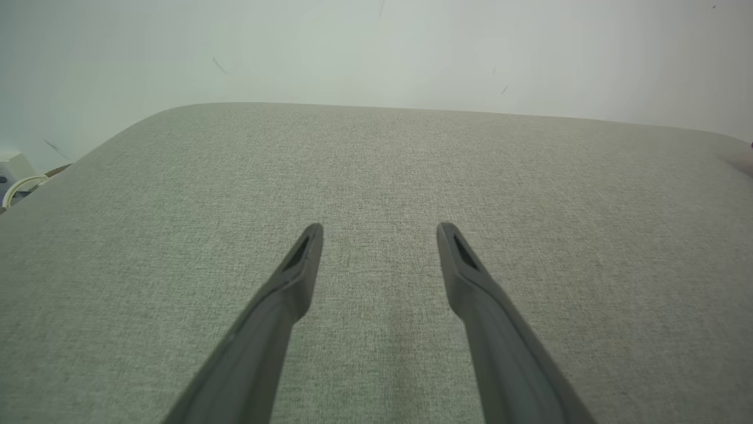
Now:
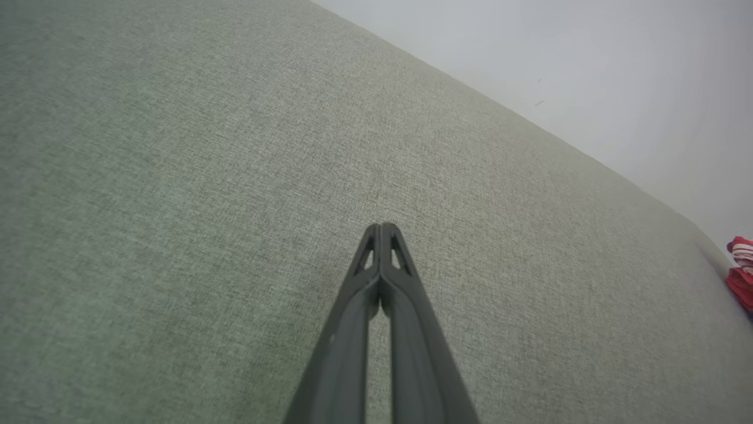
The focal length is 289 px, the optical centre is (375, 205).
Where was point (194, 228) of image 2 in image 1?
[194, 361]
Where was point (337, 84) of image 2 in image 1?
[292, 174]
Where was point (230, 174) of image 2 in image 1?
[214, 299]
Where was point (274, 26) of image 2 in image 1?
[229, 146]
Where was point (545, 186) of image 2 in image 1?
[520, 177]
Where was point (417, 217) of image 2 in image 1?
[392, 268]
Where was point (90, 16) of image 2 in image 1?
[81, 208]
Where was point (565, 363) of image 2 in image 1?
[592, 357]
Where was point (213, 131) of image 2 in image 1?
[193, 267]
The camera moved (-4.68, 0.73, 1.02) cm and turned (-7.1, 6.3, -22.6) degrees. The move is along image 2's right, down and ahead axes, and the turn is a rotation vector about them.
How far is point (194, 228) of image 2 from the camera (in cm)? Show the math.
In image 1: (194, 361)
Lens distortion: small
With the camera's turn undone = (194, 361) rotated by (7.1, -6.3, 22.6) degrees = (113, 240)
Shift in x = 113 - 194 = -81 px
Pixels from centre = 113 - 375 = -262 px
Depth = (focal length * move right - pixels from centre * move ahead) / shift = (289 * (-4.68) - (-262) * 1.02) / (-81) = (-1352.52 - (-267.24)) / (-81) = -1085.28 / (-81) = 13.4 cm
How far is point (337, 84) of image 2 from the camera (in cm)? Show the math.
In image 1: (292, 174)
Lens distortion: small
With the camera's turn undone = (292, 174) rotated by (7.1, -6.3, 22.6) degrees = (281, 98)
Shift in x = 281 - 337 = -56 px
Pixels from centre = 281 - 375 = -94 px
Depth = (focal length * move right - pixels from centre * move ahead) / shift = (289 * (-4.68) - (-94) * 1.02) / (-56) = (-1352.52 - (-95.88)) / (-56) = -1256.64 / (-56) = 22.4 cm
